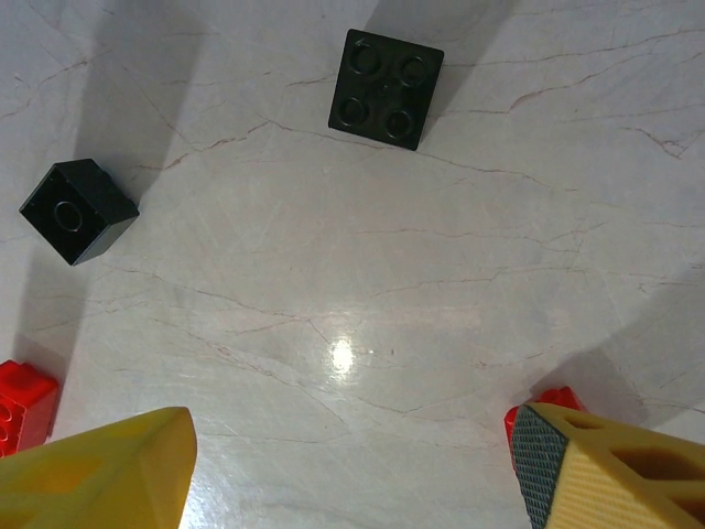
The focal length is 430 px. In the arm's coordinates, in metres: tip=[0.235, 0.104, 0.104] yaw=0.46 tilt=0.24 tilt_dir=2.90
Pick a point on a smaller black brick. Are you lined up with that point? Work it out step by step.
Smaller black brick: pixel (77, 209)
Where the gripper would land: (394, 283)
Error right in the picture ≈ -0.128 m
Error up in the picture ≈ 0.032 m
Picture right, in the arm's axes = (cos(yaw), sin(yaw)) = (cos(0.46), sin(0.46)) = (0.896, 0.444)
Picture up, in the arm's axes = (-sin(yaw), cos(yaw)) = (-0.444, 0.896)
Move = error right × picture right + error up × picture up = -0.128 × (0.896, 0.444) + 0.032 × (-0.444, 0.896) = (-0.129, -0.028) m
Goal = tip + move = (0.235, 0.104) + (-0.129, -0.028) = (0.106, 0.076) m
Distance to move = √((-0.129)² + (-0.028)²) = 0.132 m
Lined up (within 0.02 m)? 0.132 ≥ 0.02, so no
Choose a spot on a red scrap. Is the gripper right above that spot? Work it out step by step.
Red scrap: pixel (22, 402)
Where the gripper would land: (394, 283)
Error right in the picture ≈ -0.188 m
Error up in the picture ≈ -0.070 m
Picture right, in the arm's axes = (cos(yaw), sin(yaw)) = (cos(0.46), sin(0.46)) = (0.896, 0.444)
Picture up, in the arm's axes = (-sin(yaw), cos(yaw)) = (-0.444, 0.896)
Move = error right × picture right + error up × picture up = -0.188 × (0.896, 0.444) + (-0.070) × (-0.444, 0.896) = (-0.137, -0.146) m
Goal = tip + move = (0.235, 0.104) + (-0.137, -0.146) = (0.098, -0.042) m
Distance to move = √((-0.137)² + (-0.146)²) = 0.200 m
Lined up (within 0.02 m)? 0.200 ≥ 0.02, so no
